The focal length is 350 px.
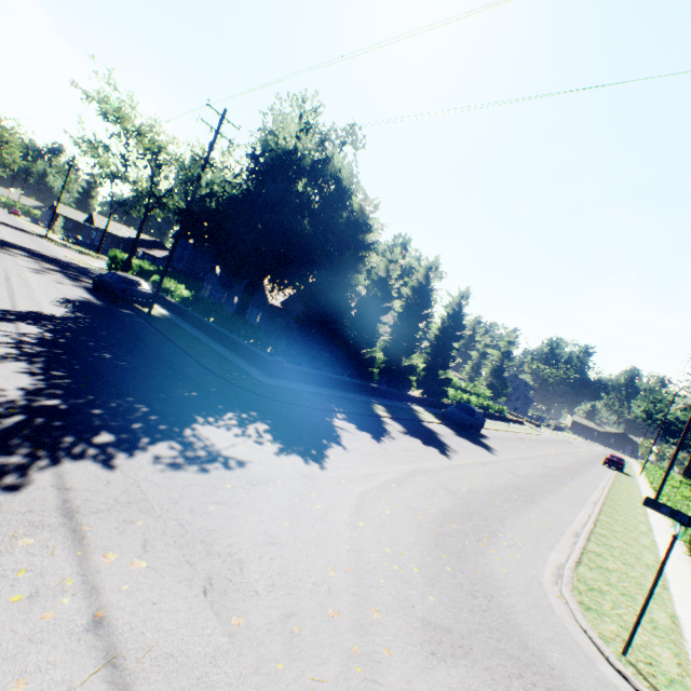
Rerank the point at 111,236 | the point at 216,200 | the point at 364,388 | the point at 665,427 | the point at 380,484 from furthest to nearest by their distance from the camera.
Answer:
the point at 111,236
the point at 665,427
the point at 364,388
the point at 216,200
the point at 380,484

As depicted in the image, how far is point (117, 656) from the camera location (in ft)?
9.50

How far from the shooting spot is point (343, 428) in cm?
1262

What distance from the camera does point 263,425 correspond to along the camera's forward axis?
9.55 meters

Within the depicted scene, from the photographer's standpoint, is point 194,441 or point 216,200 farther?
point 216,200

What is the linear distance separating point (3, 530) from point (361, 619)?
4092 mm

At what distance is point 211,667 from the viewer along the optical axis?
3.10 meters

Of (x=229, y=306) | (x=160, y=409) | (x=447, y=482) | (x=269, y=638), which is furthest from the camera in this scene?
(x=229, y=306)

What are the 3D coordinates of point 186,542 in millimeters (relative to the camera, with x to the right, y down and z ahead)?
(-2035, 2517, 4414)

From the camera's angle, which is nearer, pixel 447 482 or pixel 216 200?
pixel 447 482

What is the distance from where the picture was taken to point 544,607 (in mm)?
6152

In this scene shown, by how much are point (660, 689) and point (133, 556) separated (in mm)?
7585

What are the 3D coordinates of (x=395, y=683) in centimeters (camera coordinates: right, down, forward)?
(53, 355, 363)

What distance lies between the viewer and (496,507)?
10.5 m

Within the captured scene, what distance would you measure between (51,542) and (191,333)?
16501mm

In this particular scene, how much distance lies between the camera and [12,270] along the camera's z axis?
17109 millimetres

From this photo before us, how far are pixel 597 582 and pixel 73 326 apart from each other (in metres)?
16.7

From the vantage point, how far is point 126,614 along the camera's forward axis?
3260mm

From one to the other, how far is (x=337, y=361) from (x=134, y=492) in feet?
46.9

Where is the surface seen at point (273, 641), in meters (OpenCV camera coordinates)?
(-0.74, 3.06, 3.56)

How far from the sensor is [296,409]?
12422mm

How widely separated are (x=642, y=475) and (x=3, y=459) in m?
65.5

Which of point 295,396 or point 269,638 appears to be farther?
point 295,396
